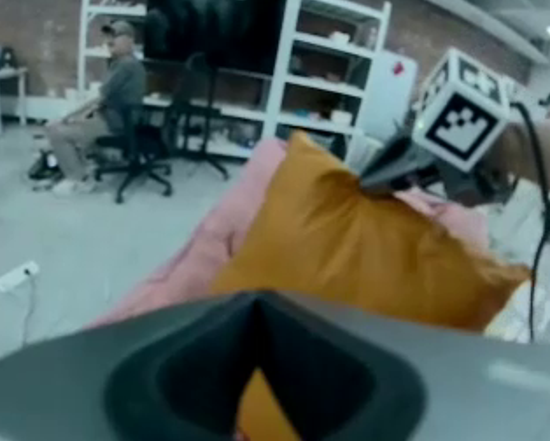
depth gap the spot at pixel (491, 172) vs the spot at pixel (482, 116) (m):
0.05
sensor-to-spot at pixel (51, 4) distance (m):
1.76
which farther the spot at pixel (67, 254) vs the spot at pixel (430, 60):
spot at pixel (430, 60)
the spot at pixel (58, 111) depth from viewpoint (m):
2.49
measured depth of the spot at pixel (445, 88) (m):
0.18
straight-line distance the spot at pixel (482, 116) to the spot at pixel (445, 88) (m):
0.04
